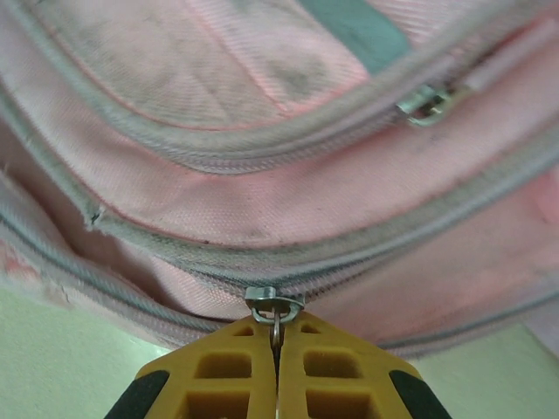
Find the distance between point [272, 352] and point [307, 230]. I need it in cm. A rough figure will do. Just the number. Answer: 4
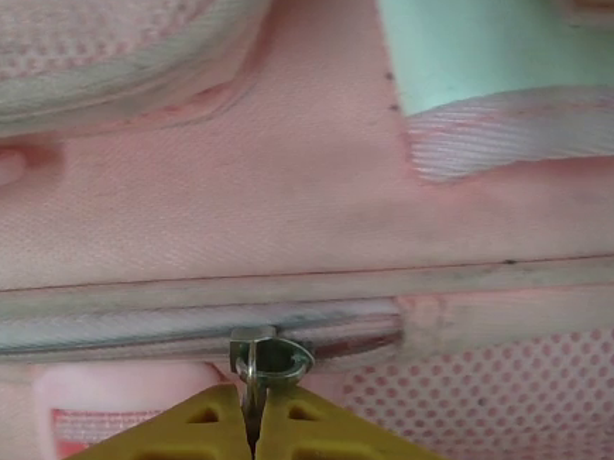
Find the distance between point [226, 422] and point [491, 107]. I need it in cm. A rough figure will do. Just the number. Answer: 6
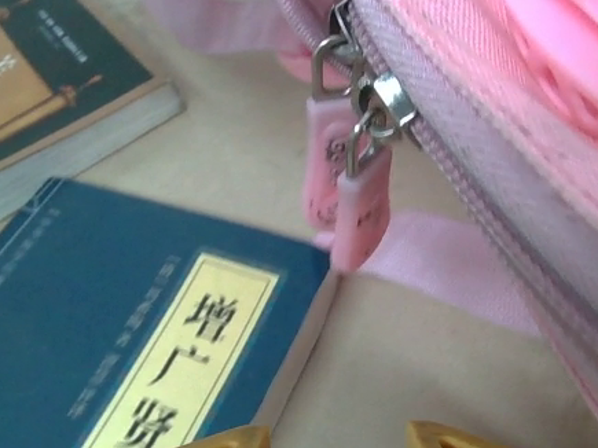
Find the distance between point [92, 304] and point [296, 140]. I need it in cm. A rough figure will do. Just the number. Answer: 10
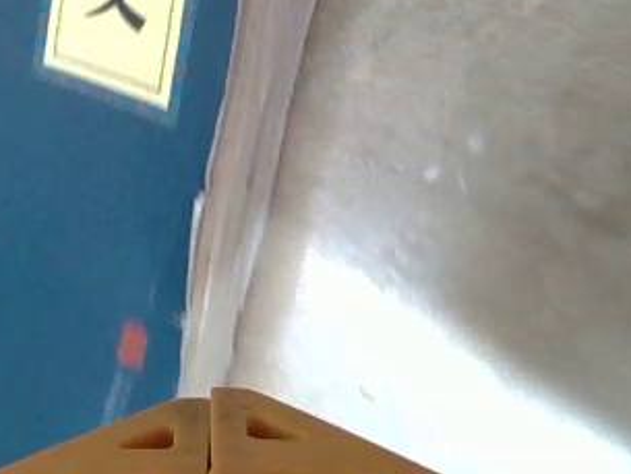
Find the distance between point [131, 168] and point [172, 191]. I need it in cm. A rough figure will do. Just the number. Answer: 1
